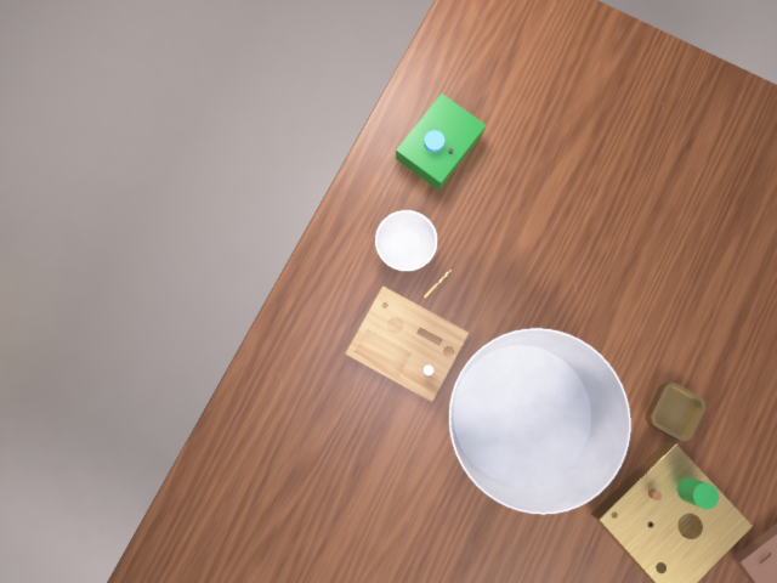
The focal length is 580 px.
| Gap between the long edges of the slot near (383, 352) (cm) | 4.1 centimeters |
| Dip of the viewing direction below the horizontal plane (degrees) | 81 degrees |
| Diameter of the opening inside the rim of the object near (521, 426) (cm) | 24.5 centimeters |
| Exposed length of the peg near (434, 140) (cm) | 1.2 centimeters |
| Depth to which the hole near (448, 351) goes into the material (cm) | 0.8 centimeters |
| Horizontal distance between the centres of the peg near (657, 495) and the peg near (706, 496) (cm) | 5.4 centimeters |
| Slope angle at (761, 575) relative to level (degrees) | 0 degrees |
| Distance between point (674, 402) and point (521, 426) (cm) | 24.1 centimeters |
